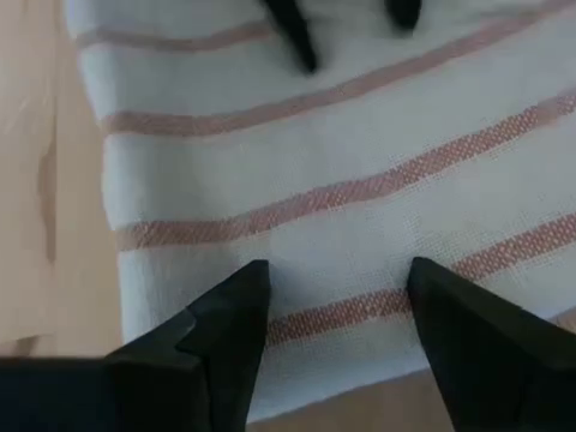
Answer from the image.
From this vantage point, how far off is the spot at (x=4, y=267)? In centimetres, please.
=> 11.9 cm
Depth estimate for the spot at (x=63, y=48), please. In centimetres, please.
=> 14.1 cm
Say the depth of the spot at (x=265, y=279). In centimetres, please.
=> 9.6 cm
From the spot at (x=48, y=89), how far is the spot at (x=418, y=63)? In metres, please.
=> 0.125 m
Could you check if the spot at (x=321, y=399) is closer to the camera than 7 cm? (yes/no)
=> no
